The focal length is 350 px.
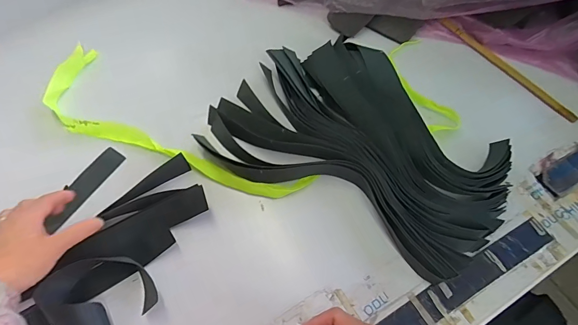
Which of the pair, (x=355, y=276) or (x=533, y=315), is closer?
(x=355, y=276)

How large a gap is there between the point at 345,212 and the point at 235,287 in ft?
0.618

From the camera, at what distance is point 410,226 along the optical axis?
0.468 m

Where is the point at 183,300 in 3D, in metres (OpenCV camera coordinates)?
(-0.143, 0.187, 0.473)

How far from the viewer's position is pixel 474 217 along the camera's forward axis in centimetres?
47.2

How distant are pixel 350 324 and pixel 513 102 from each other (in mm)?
553

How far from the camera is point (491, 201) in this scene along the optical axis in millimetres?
480

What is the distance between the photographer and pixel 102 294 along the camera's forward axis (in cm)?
47.5

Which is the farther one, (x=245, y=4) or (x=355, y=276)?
(x=245, y=4)

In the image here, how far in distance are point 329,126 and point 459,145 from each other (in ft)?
0.718

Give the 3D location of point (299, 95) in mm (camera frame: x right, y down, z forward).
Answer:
(17, -106, 556)

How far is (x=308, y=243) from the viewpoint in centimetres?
50.0

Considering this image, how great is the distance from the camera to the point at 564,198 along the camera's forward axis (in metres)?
0.513

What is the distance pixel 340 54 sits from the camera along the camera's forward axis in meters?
0.563

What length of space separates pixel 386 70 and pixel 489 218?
26.0 cm

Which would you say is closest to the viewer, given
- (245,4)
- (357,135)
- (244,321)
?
(244,321)

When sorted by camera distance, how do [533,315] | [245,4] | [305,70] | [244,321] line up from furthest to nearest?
[533,315] > [245,4] > [305,70] > [244,321]

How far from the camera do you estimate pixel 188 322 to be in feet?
1.512

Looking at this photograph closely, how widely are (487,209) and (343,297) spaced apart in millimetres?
230

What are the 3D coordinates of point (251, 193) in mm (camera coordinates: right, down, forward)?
(-57, 47, 529)

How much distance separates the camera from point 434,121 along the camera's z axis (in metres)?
0.579

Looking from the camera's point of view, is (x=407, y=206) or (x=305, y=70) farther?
(x=305, y=70)

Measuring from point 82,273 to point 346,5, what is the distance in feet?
1.993
